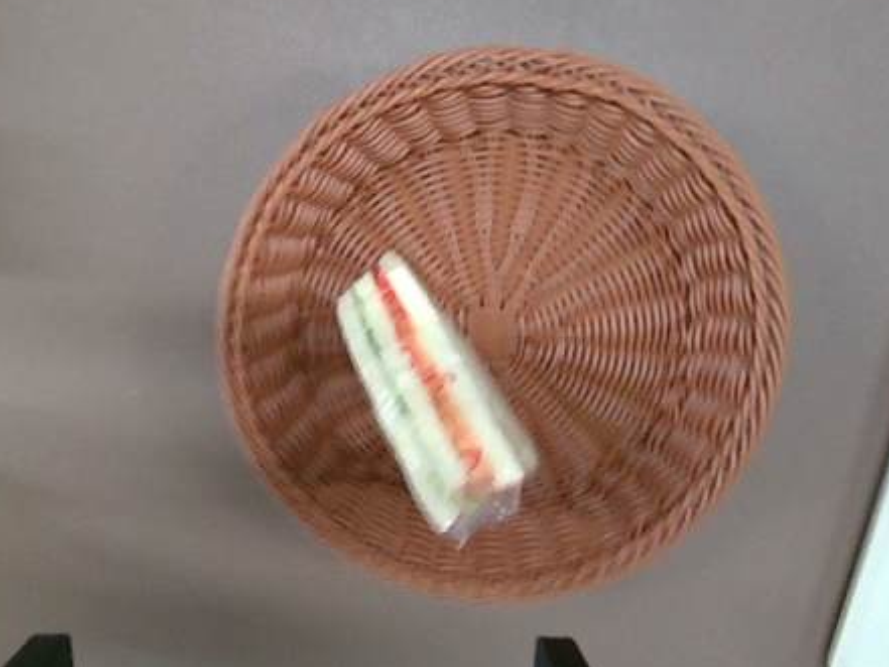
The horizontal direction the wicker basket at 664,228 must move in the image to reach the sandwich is left.
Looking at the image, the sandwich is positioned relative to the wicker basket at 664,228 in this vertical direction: down.
